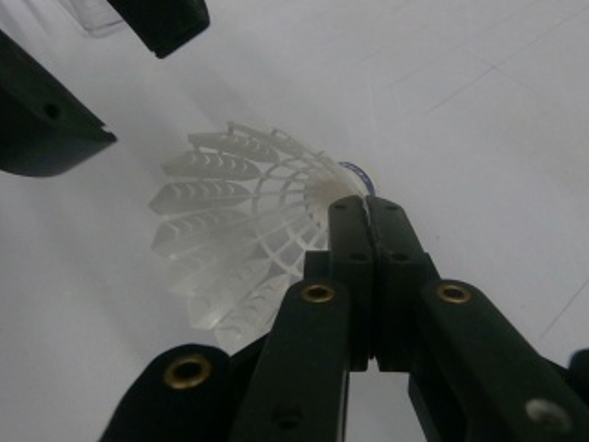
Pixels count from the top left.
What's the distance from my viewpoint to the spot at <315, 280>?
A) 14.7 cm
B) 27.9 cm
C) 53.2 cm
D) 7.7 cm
D) 7.7 cm
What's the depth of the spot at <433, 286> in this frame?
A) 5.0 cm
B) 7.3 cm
B) 7.3 cm
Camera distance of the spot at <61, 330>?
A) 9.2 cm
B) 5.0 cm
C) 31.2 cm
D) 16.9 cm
D) 16.9 cm
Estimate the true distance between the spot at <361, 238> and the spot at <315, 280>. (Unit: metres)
0.019 m
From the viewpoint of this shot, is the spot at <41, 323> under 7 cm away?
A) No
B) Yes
A) No
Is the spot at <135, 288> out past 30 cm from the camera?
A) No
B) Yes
A) No
